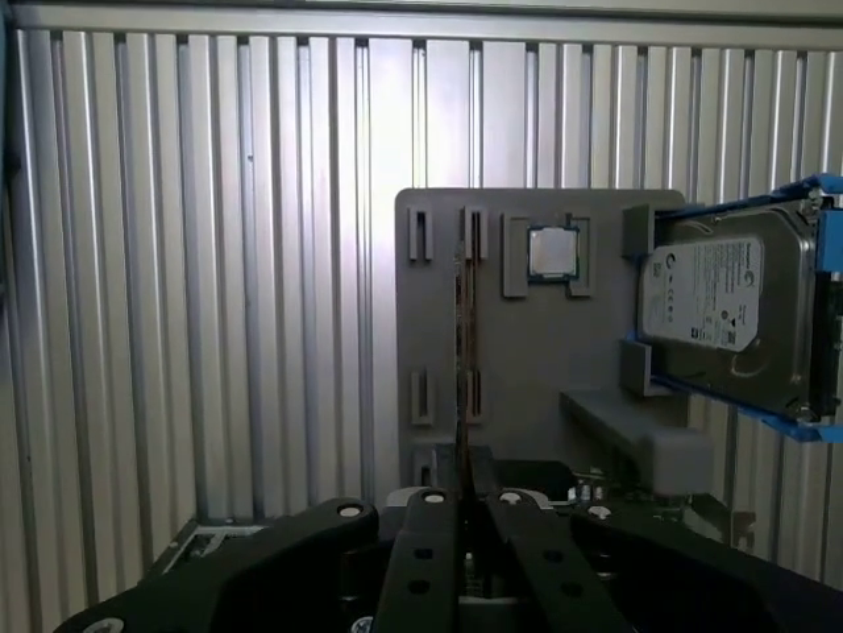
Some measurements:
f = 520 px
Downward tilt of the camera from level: 84°
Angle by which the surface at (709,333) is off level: 88°
